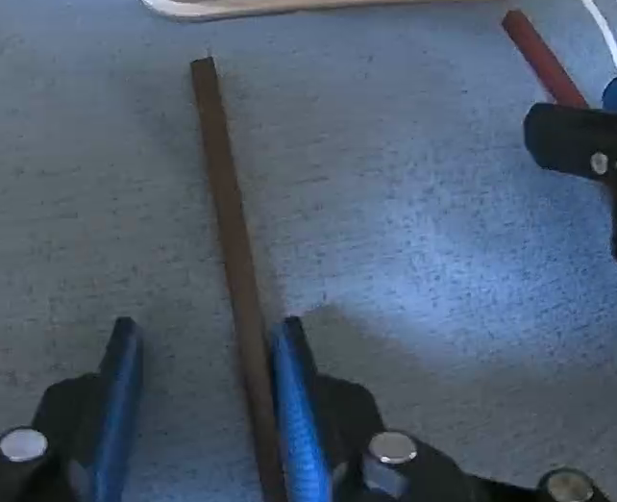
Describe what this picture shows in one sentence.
A gripper with blue-lined black jaws is open around a long brown stick on a grey surface, with a reddish stick by another black gripper-like part at the upper right and the edge of a pale tan object at the top.
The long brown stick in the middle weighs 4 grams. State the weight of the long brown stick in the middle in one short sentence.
The long brown stick weighs 4 grams.
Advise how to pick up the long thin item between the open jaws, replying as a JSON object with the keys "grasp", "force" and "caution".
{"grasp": "close both jaws across its narrow width", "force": "gentle but firm", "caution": "lift slowly so it does not tilt or twist"}
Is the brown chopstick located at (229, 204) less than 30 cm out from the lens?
yep
